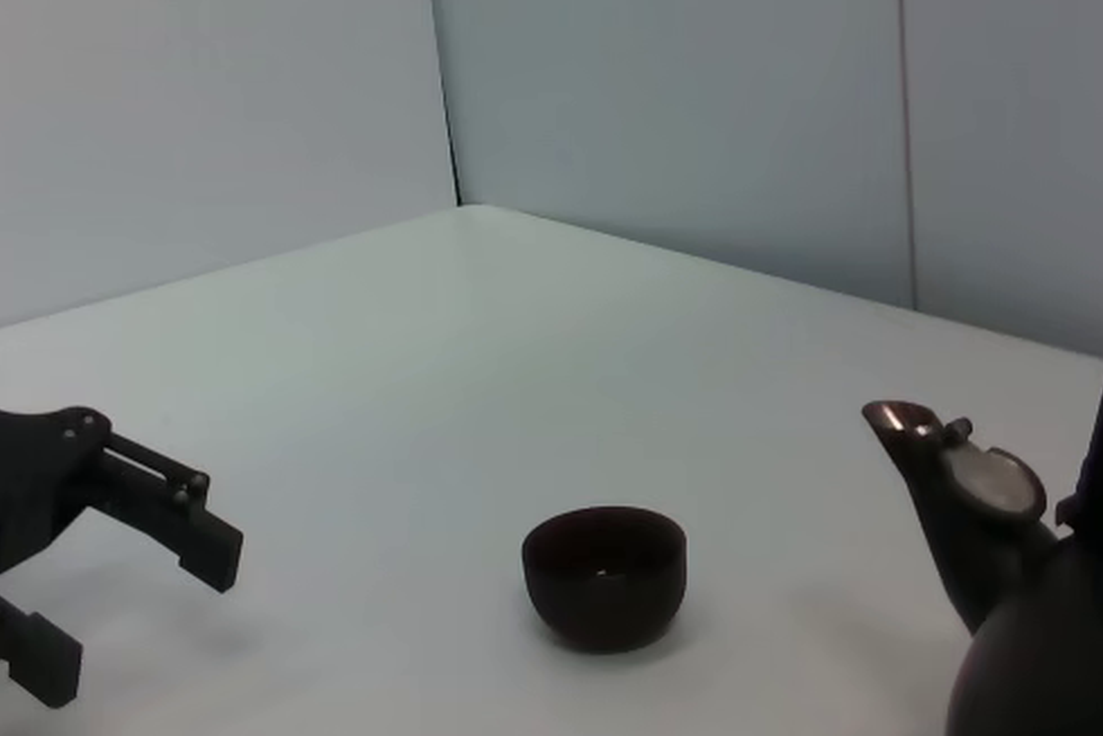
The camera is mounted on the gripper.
Operator: Width across the teacup, please.
Robot: 4.8 cm.
Operator: I'm trying to figure out if the spout or the teacup is closer to the camera. Which?
Robot: The spout.
